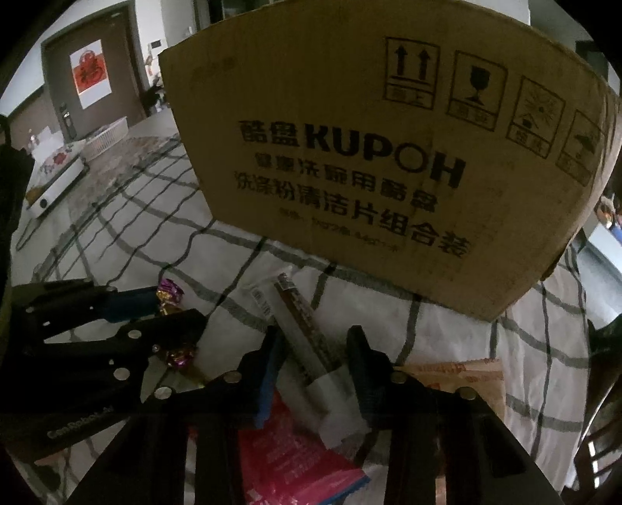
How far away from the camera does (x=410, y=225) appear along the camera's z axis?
0.329ft

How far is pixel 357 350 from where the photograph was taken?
3.81 inches

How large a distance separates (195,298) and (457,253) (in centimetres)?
15.7

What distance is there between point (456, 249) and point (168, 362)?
162 mm

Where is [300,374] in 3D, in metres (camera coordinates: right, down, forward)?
(-0.007, 0.054, 0.112)

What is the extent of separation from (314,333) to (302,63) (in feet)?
0.391

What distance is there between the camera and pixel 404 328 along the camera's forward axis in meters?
0.127

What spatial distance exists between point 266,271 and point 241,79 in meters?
0.117

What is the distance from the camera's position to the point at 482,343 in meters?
0.115

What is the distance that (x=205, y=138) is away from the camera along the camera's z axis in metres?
0.117

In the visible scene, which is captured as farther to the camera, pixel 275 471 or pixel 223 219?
pixel 223 219

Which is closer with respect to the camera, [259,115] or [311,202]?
[259,115]

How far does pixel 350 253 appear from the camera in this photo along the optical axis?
0.455 ft

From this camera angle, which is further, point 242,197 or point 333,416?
point 242,197

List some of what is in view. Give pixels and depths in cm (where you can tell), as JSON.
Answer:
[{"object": "red pouch", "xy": [296, 447], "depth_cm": 7.9}, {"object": "clear wrapper", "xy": [307, 323]}, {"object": "orange packet", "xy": [459, 373], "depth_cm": 9.5}, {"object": "tall cardboard box", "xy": [389, 155], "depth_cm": 8.0}]

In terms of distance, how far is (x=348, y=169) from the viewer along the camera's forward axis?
9.4cm

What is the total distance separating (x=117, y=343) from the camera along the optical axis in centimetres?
7.4

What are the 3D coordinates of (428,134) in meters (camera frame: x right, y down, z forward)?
(0.038, -0.045, 0.065)
